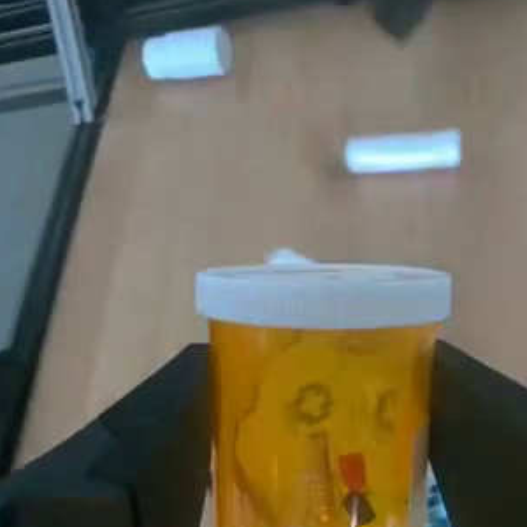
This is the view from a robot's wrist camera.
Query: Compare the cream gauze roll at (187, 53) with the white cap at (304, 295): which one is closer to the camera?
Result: white cap
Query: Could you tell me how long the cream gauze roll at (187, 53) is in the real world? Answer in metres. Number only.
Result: 0.077
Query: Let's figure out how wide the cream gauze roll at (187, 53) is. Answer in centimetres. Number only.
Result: 3.8
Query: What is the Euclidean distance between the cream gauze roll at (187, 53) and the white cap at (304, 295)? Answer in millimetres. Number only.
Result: 445
